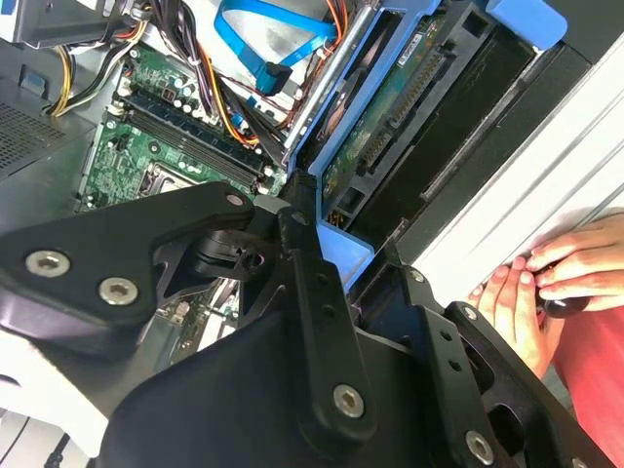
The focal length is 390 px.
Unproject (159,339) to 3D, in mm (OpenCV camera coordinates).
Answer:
(-162, 116, 412)

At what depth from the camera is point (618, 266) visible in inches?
14.52

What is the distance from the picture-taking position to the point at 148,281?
0.07 m

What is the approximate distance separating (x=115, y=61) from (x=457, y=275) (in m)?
0.42

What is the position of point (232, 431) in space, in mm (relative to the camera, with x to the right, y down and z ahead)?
(-12, 32, 60)

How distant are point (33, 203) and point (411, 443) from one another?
37.0 centimetres

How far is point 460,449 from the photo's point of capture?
0.07 meters

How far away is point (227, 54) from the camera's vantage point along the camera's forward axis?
34.5 centimetres

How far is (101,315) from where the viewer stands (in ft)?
0.21

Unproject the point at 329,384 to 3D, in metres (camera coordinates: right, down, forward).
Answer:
(0.003, 0.027, 0.067)

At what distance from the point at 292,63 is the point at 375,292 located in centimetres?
21.5

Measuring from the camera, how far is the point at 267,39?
33.9 cm

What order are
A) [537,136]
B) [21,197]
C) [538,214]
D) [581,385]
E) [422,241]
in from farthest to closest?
[581,385]
[538,214]
[537,136]
[21,197]
[422,241]

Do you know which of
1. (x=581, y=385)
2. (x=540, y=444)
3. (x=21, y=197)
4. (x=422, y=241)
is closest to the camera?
(x=540, y=444)

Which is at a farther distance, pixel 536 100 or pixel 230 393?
pixel 536 100

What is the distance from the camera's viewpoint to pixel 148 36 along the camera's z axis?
32.9cm

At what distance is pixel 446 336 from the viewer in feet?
0.32

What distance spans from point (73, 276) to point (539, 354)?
517mm

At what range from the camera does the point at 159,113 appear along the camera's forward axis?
341mm

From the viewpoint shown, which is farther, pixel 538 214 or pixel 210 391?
pixel 538 214

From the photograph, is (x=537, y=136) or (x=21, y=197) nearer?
(x=21, y=197)

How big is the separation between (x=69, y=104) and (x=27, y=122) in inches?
1.49
